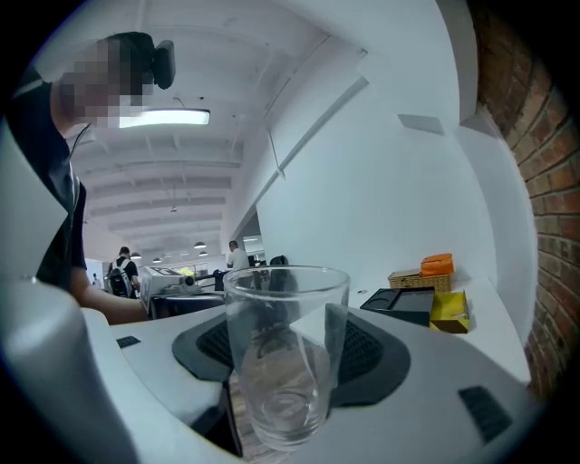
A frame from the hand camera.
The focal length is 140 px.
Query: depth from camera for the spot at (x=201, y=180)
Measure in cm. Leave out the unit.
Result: 328
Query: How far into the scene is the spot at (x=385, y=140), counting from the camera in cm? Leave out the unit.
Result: 63
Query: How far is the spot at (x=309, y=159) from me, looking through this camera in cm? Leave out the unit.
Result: 118
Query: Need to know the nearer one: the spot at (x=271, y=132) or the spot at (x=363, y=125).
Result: spot at (x=363, y=125)
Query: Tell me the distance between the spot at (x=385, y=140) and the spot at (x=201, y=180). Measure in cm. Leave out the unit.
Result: 414
